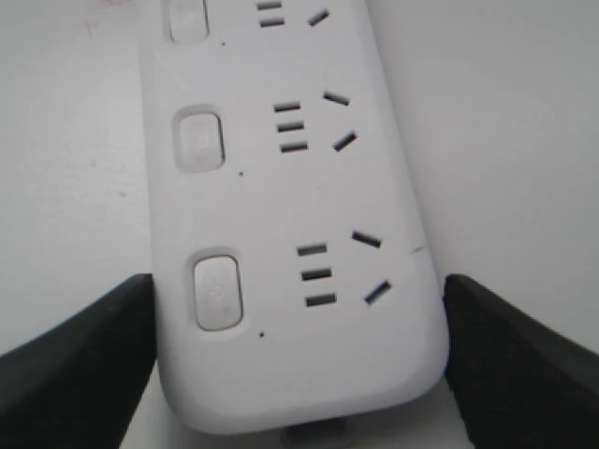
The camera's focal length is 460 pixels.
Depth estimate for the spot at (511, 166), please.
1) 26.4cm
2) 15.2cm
2
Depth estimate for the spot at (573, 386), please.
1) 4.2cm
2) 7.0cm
2
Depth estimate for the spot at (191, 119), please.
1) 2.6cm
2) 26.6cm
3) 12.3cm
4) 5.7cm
3
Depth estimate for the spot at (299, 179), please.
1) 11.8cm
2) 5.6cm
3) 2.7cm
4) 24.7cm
1
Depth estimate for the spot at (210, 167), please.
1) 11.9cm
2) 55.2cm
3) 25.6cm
1
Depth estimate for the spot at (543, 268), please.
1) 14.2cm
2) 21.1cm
1
